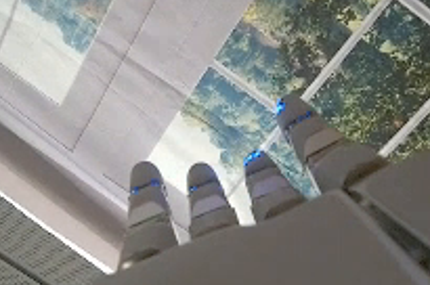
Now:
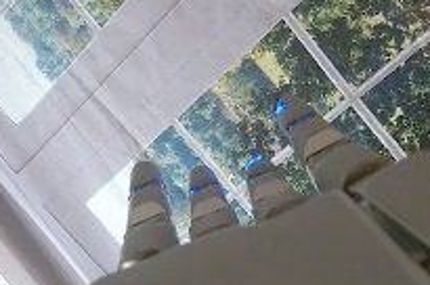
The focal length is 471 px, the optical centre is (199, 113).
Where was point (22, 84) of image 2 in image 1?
[55, 64]
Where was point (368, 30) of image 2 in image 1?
out of view
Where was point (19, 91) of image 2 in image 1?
[54, 70]
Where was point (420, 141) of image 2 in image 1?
out of view
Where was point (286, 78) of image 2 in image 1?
out of view
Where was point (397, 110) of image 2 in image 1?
out of view
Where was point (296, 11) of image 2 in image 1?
out of view
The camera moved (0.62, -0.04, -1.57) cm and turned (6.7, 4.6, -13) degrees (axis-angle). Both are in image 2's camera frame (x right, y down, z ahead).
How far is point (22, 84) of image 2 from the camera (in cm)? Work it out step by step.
Match in image 1: (55, 64)
Lens distortion: small
Corrected for the turn = (55, 64) rotated by (-6.7, -4.6, 13) degrees = (23, 82)
Shift in y = 82 - 84 = -2 px, too small to triangulate
Depth ≈ 66.9 cm
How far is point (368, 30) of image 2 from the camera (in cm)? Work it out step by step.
Match in image 1: out of view, so can't triangulate
Depth ≈ 54.8 cm
